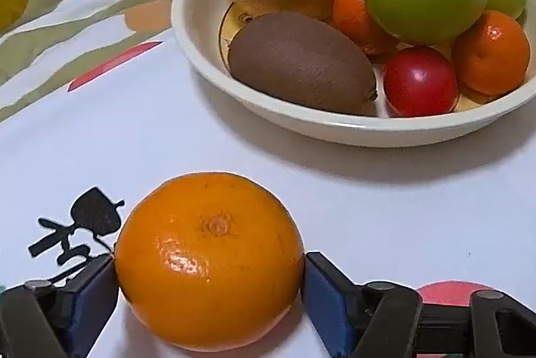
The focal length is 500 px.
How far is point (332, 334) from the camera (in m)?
0.11
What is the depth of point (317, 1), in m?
0.22
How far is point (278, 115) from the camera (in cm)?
18.1
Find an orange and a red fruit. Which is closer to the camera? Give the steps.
Orange: pixel (208, 256), depth ~ 12.9 cm
Red fruit: pixel (418, 76), depth ~ 18.5 cm
Depths: 12.9 < 18.5
Closer to the camera: orange
